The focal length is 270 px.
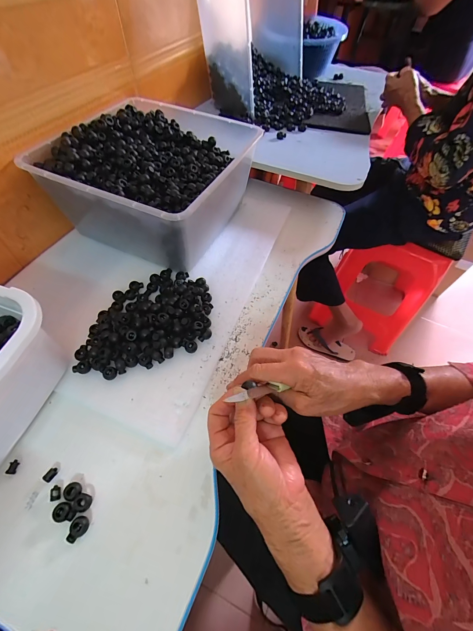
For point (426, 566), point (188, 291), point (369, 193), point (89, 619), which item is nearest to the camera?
point (426, 566)

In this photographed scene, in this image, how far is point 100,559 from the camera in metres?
0.280

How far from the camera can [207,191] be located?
15.14 inches

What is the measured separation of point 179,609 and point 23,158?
1.989 feet

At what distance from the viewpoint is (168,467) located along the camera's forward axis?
0.325 metres

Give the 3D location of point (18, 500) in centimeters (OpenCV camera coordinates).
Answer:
(-24.0, 20.4, 30.2)

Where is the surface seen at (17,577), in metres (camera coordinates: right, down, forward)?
(-0.215, 0.257, 0.269)

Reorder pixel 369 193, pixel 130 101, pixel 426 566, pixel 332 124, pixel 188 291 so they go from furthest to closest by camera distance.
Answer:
pixel 369 193
pixel 332 124
pixel 130 101
pixel 188 291
pixel 426 566

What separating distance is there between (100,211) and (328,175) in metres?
0.602

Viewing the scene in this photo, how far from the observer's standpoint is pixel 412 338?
1317 mm

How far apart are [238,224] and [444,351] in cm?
128.6

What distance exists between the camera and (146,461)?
32.7cm

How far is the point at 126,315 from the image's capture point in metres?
0.394

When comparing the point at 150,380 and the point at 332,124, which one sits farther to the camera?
the point at 332,124

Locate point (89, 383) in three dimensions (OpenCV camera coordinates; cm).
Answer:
(-19.7, 9.0, 36.6)

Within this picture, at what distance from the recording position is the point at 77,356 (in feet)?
1.252

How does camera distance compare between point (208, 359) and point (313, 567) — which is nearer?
point (313, 567)

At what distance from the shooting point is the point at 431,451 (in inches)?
10.23

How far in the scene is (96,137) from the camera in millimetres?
454

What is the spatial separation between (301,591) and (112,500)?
210 millimetres

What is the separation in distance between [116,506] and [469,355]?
1.586 m

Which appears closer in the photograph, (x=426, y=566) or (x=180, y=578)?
(x=426, y=566)

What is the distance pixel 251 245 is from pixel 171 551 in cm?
46.5
